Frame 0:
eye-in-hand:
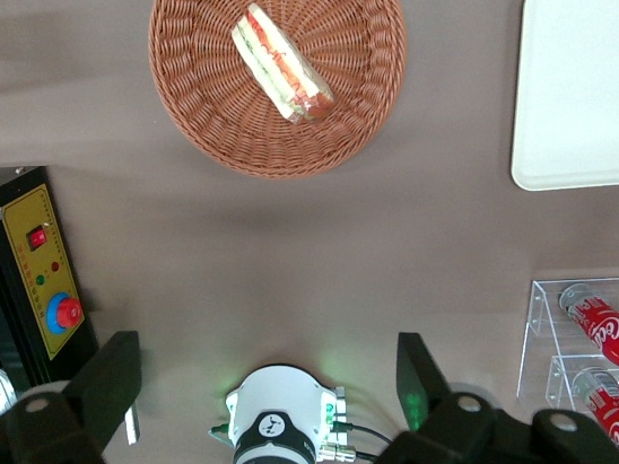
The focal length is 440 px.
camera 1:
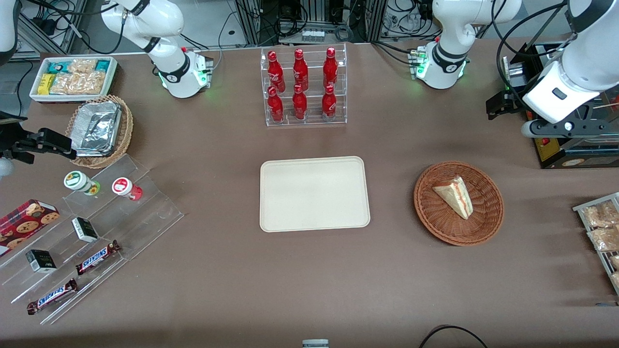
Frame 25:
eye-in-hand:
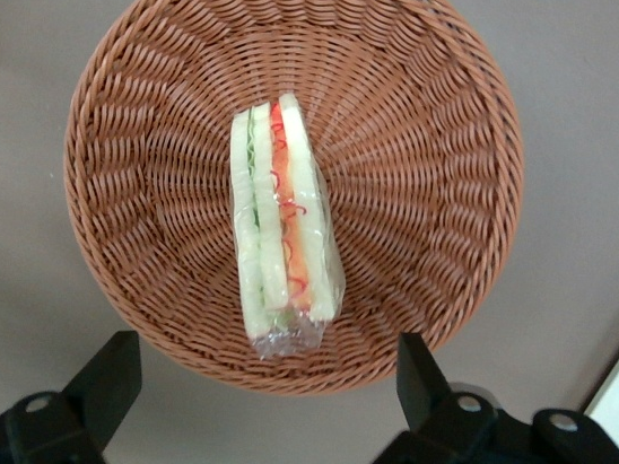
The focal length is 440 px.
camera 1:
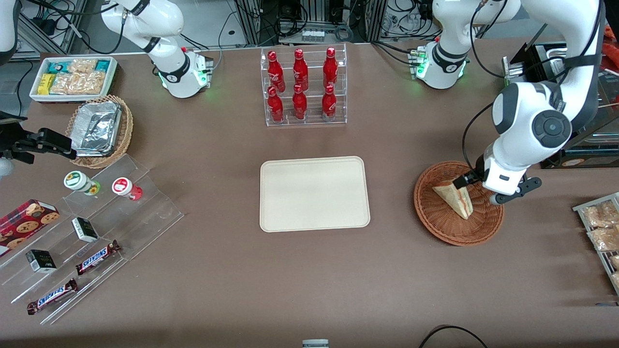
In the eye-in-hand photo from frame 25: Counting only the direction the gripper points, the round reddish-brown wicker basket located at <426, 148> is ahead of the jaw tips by 0.155 metres.
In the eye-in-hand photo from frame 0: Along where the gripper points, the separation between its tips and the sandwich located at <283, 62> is 0.324 metres.
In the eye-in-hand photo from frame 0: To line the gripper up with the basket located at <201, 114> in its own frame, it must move 0.092 metres up.
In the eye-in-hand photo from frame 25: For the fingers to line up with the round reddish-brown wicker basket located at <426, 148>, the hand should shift 0.098 metres to the right.
